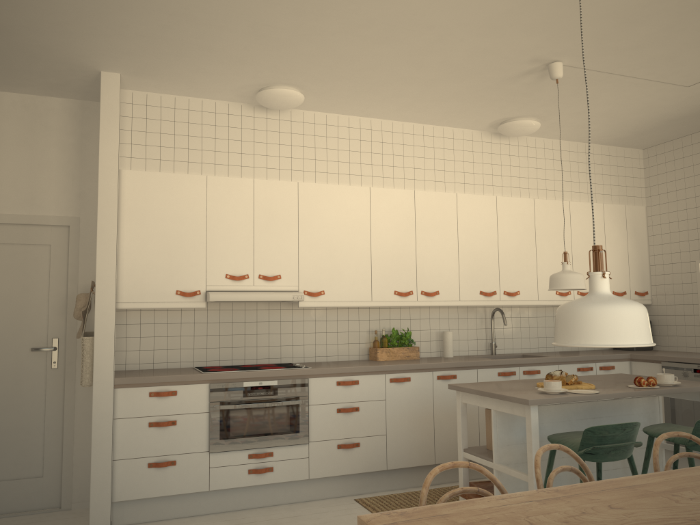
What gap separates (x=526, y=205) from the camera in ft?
17.7

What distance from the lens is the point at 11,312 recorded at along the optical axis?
4180 millimetres

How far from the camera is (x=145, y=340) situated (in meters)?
4.45

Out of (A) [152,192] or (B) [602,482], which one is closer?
(B) [602,482]

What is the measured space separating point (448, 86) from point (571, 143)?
1.98 metres

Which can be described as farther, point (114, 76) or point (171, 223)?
point (171, 223)

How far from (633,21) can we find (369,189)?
2.20m

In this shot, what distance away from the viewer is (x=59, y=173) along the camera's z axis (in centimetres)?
434

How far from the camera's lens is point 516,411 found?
10.6 feet

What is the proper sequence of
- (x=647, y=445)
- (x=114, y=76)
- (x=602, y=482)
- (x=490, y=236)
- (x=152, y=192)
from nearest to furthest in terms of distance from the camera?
(x=602, y=482) < (x=647, y=445) < (x=114, y=76) < (x=152, y=192) < (x=490, y=236)

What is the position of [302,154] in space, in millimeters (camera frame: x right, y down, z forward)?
(-367, -803, 4684)

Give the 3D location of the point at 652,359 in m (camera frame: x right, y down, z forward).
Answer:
(2.56, 0.86, 5.14)

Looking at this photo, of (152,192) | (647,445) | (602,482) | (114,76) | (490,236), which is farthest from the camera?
(490,236)

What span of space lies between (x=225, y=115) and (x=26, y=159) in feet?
4.66

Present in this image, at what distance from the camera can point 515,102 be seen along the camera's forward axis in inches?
182

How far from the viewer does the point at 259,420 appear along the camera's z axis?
4.13 meters

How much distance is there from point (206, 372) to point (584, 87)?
130 inches

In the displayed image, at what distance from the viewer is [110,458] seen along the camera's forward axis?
373 centimetres

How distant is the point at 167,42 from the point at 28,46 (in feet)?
2.69

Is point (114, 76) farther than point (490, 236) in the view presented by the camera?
No

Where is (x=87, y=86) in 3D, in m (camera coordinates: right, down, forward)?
(-1.81, -1.18, 4.18)

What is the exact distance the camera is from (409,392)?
4.57 meters

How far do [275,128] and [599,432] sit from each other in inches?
120
